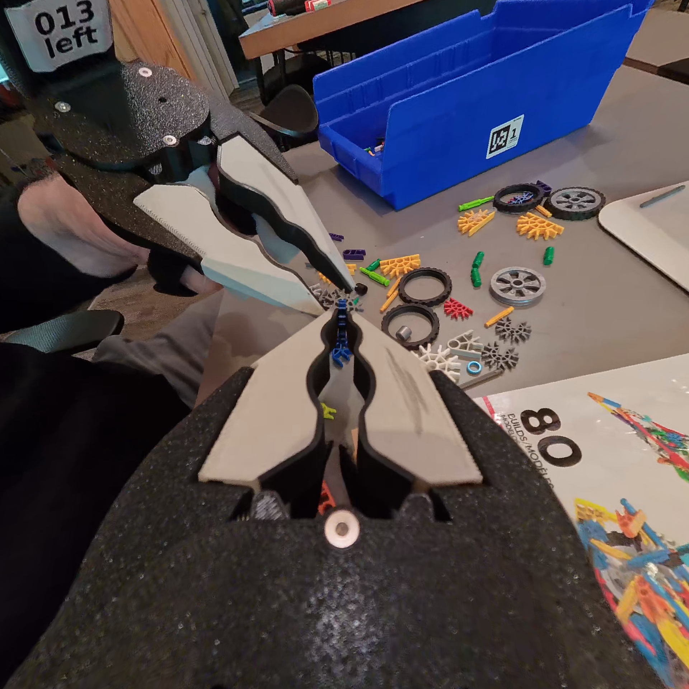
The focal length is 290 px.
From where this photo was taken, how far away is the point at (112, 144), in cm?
13.1 cm.

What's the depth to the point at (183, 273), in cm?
15.9 cm.

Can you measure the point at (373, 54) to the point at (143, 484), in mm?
522 mm.

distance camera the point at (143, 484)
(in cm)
6.2 cm.

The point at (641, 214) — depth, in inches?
9.6 in.

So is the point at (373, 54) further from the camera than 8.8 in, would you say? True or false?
True.

